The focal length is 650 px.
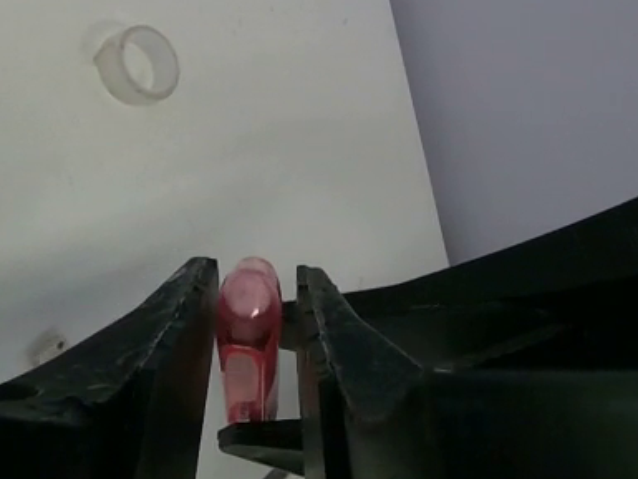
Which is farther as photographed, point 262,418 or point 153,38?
point 153,38

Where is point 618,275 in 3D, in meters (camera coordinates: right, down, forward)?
(0.067, 0.008, 0.150)

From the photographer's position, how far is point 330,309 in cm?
11.1

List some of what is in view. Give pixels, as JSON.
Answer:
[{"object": "clear tape ring", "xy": [135, 63]}]

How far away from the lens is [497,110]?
0.779 m

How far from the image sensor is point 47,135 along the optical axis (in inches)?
13.86

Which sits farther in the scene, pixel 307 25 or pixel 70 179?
pixel 307 25

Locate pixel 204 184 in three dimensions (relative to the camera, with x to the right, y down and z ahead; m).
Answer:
(-0.082, -0.039, 0.460)

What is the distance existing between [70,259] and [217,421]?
162 mm

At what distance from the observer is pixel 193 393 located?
4.93 inches

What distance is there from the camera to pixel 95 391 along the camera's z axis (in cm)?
7.3

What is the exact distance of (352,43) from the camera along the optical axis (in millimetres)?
672

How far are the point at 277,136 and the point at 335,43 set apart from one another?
0.156 meters

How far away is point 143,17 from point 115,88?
2.54 inches

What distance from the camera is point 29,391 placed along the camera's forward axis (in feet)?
0.237

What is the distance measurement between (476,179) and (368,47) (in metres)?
0.225

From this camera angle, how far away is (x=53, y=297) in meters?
0.348

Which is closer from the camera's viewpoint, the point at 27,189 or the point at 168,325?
the point at 168,325
